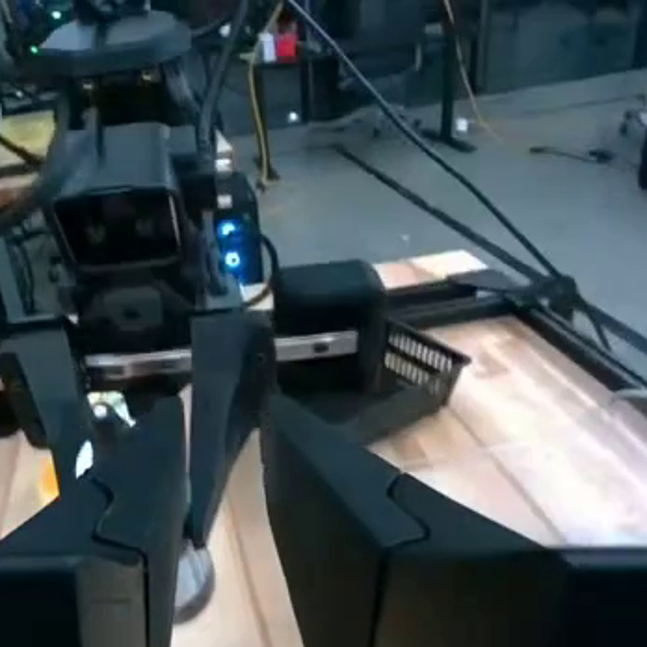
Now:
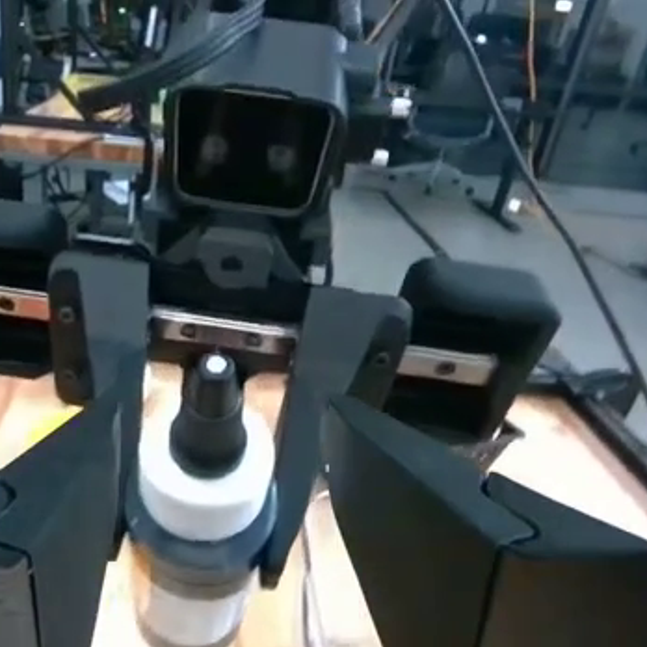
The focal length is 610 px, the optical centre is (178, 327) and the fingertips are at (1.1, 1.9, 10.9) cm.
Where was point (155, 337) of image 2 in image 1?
[95, 380]
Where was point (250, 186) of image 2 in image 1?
[129, 250]
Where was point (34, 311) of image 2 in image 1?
out of view
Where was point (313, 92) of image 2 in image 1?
[148, 180]
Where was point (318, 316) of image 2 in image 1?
[199, 341]
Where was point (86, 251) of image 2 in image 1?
[18, 334]
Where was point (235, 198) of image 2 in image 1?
[125, 258]
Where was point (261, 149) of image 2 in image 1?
[129, 223]
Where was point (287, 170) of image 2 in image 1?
[151, 233]
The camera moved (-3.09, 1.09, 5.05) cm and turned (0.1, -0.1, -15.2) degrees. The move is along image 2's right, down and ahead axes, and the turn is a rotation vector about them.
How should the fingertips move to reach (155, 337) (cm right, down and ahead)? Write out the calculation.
Same point in image 1: (95, 380)
Lens distortion: small
Corrected for the turn = (95, 380) rotated by (-0.1, 0.1, 15.2) degrees = (85, 358)
Shift in x = 85 - 155 = -70 px
Pixels from centre = 85 - 178 = -93 px
Depth = (focal length * move right - pixels from centre * move ahead) / shift = (610 * (-3.09) - (-93) * 5.05) / (-70) = (-1884.9 - (-469.65)) / (-70) = -1415.25 / (-70) = 20.2 cm
Right of the camera = (x - centre x) * depth / focal length = (155 - 178) * 20.2 / 610 = -0.8 cm
Down from the camera = (y - centre y) * depth / focal length = (337 - 327) * 20.2 / 610 = 0.3 cm
From the fingertips = (right, down, depth) - fingertips = (-0.8, 0.3, 20.2) - (1.1, 1.9, 10.9) = (-1.9, -1.6, 9.3) cm
If I closed now, would that point be between the fingertips? no
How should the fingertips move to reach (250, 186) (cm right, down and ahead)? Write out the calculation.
Same point in image 1: (129, 250)
Lens distortion: small
Corrected for the turn = (129, 250) rotated by (-0.1, 0.1, 15.2) degrees = (152, 241)
Shift in x = 152 - 250 = -98 px
Pixels from centre = 152 - 178 = -26 px
Depth = (focal length * move right - pixels from centre * move ahead) / shift = (610 * (-3.09) - (-26) * 5.05) / (-98) = (-1884.9 - (-131.3)) / (-98) = -1753.6 / (-98) = 17.9 cm
Right of the camera = (x - centre x) * depth / focal length = (250 - 178) * 17.9 / 610 = 2.1 cm
Down from the camera = (y - centre y) * depth / focal length = (186 - 327) * 17.9 / 610 = -4.1 cm
From the fingertips = (right, down, depth) - fingertips = (2.1, -4.1, 17.9) - (1.1, 1.9, 10.9) = (1.0, -6.0, 7.0) cm
If I closed now, would that point be between the fingertips? no
